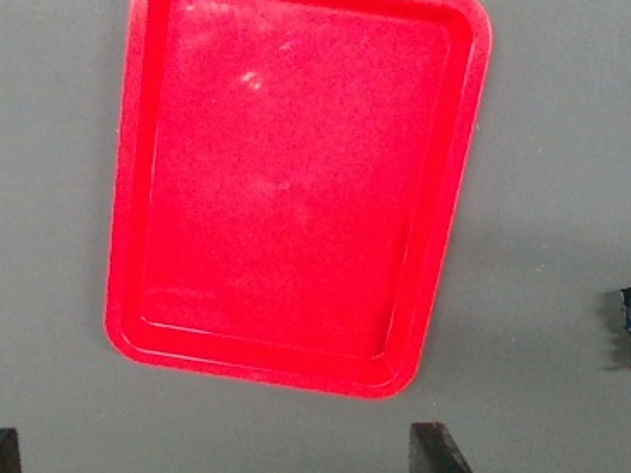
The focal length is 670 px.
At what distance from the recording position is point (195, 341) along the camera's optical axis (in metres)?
0.57

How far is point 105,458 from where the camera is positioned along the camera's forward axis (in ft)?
2.04

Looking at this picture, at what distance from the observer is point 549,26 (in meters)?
0.51

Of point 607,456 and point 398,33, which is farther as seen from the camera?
point 607,456

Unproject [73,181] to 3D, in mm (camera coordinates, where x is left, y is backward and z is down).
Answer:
(203, -540, -46)

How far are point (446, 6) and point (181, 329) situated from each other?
1.115ft

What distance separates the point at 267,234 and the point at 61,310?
0.647 feet

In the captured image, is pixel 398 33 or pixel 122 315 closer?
pixel 398 33

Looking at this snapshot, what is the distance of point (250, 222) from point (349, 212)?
0.272ft

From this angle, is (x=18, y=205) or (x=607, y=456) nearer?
(x=18, y=205)

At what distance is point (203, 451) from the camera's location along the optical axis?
620 mm

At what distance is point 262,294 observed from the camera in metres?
0.57

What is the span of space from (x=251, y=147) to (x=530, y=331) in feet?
0.94

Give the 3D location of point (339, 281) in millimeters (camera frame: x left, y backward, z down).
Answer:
(-19, -570, 38)

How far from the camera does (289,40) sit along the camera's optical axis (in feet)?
1.67

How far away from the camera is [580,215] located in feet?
1.83

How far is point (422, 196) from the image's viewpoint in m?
0.55

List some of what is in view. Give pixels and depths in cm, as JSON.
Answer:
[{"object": "red tray", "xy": [298, 176], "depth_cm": 54.2}]
